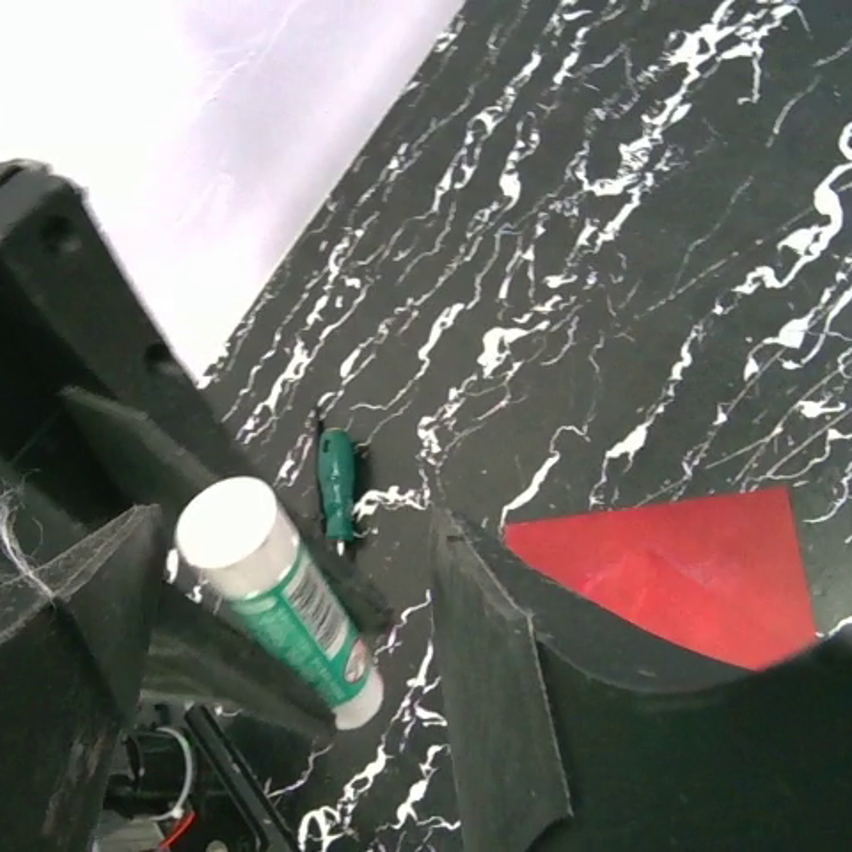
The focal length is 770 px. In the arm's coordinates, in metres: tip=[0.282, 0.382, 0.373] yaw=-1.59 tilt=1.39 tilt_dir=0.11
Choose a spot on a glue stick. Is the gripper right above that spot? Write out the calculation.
Glue stick: at (279, 602)
Where the gripper would land: (290, 524)
Offset right in the picture: about -0.003 m
Offset up in the picture: about -0.015 m
Picture right, in the arm's axes = (cos(yaw), sin(yaw)) = (cos(-1.59), sin(-1.59)) = (-0.019, -1.000)
Picture up, in the arm's axes = (-sin(yaw), cos(yaw)) = (1.000, -0.019)
Move = offset right * picture right + offset up * picture up = -0.003 * (-0.019, -1.000) + (-0.015) * (1.000, -0.019) = (-0.015, 0.003) m
Goal = tip + move = (0.282, 0.382) + (-0.015, 0.003) = (0.267, 0.385) m
Distance to move = sqrt((-0.015)^2 + 0.003^2) = 0.015 m
Lined up (within 0.02 m)? 0.015 < 0.02, so yes
